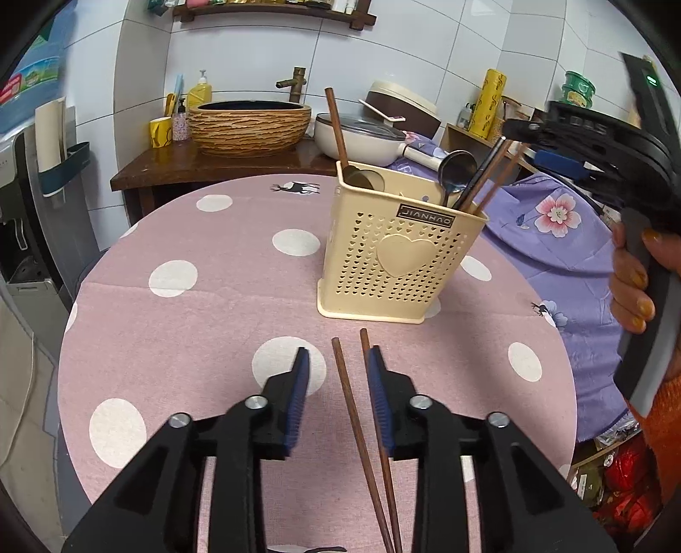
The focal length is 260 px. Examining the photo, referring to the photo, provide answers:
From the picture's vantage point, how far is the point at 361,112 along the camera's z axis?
3.076 ft

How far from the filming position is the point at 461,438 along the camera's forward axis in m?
0.06

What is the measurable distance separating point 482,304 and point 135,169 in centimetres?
88.6

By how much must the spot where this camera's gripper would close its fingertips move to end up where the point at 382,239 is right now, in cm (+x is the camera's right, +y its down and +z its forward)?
(3.7, -7.5, 8.9)

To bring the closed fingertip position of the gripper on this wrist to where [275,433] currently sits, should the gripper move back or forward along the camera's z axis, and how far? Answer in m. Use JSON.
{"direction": "back", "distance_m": 0.063}

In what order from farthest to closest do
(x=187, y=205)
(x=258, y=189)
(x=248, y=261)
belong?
(x=258, y=189) → (x=187, y=205) → (x=248, y=261)

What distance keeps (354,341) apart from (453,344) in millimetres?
128

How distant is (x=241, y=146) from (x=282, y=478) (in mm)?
696

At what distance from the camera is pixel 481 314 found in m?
0.35

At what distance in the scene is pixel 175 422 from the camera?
0.200 ft

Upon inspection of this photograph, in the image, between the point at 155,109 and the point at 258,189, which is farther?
the point at 155,109

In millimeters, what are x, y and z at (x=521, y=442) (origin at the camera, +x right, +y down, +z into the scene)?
(52, 45, 52)

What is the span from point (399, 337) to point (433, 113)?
3.156ft

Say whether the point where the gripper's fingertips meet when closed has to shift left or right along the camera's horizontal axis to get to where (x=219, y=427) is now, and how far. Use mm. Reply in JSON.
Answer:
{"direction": "left", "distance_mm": 36}

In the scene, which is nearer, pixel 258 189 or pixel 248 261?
pixel 248 261

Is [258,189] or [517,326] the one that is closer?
[517,326]

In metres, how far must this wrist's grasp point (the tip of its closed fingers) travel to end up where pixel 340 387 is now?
0.12

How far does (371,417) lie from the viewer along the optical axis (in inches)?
8.47

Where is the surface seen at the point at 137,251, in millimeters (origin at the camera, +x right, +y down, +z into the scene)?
(-301, -51, 299)

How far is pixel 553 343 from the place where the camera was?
1.088 feet

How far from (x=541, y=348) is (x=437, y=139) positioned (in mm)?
1151

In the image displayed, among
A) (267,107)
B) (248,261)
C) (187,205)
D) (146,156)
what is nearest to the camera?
(248,261)

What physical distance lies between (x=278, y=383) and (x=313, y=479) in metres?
0.14

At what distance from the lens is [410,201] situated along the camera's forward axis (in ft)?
0.63

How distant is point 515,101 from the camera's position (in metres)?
0.73

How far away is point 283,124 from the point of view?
58.0 cm

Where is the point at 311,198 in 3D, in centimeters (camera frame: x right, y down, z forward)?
(-5.6, -17.3, 49.5)
